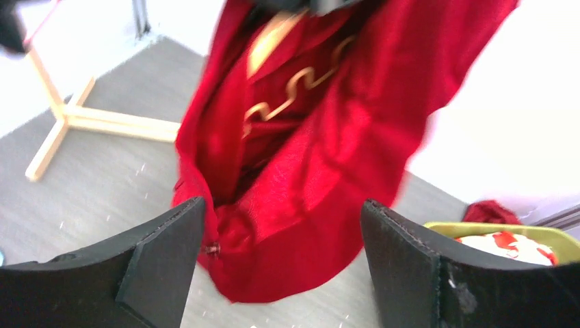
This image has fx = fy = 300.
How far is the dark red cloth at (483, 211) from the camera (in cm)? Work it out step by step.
Real size: about 12.0 cm
Opposite edges: (466, 210), (513, 213)
Apparent size = sqrt((513 - 466)^2 + (213 - 210)^2) = 47 px
Depth = focal length * real size / apparent size = 300 * 12.0 / 47 = 76.6 cm
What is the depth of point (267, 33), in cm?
16.3
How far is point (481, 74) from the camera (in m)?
0.570
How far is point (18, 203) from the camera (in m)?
0.499
